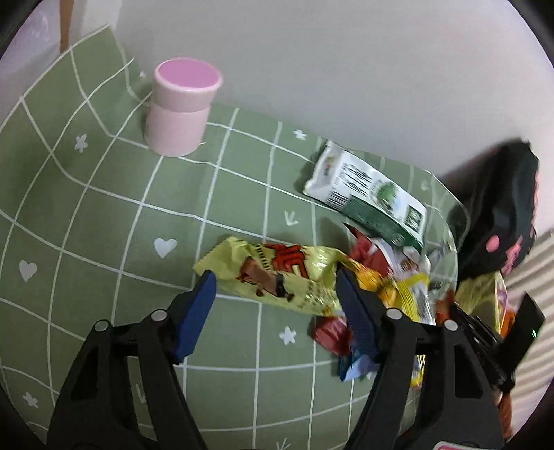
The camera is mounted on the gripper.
What's the z-distance of the pink lidded cup at (x=180, y=107) from the camera? Give it in mm. Leave out the unit.
Answer:
133
what is distance of the yellow snack wrapper at (x=277, y=277) to the camera
Give it in mm. Leave out the unit.
Answer:
122
Next: the spot at (x=320, y=396) or the green checked cloth at (x=104, y=222), which is closer to the camera?
Answer:
green checked cloth at (x=104, y=222)
Camera distance of the spot at (x=289, y=231)? Give it in mm. Leave out the unit.
Answer:
195
